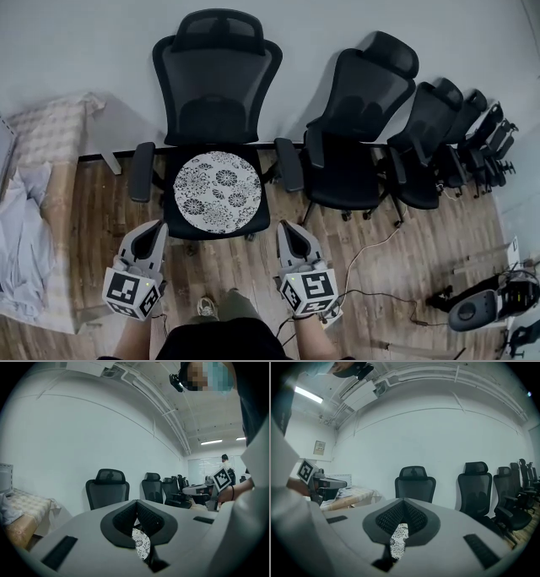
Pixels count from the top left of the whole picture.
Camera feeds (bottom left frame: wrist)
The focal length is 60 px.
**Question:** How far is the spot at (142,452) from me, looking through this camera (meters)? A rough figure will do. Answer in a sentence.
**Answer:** From the lens, the spot at (142,452) is about 1.2 metres away.

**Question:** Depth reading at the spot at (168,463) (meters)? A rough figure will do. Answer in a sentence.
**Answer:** From the lens, the spot at (168,463) is about 1.9 metres away.

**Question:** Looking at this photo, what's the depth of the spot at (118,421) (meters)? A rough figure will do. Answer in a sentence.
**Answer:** The z-distance from the camera to the spot at (118,421) is 0.9 metres.

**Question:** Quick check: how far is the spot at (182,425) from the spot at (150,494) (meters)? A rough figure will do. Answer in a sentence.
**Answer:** The straight-line distance between the spot at (182,425) and the spot at (150,494) is 3.4 metres.

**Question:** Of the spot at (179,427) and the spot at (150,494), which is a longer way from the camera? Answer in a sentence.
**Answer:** In this photo, of the spot at (179,427) and the spot at (150,494), the more distant one is the spot at (179,427).

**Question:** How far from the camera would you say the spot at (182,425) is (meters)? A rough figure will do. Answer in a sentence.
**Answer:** The range from the camera to the spot at (182,425) is 2.2 metres.

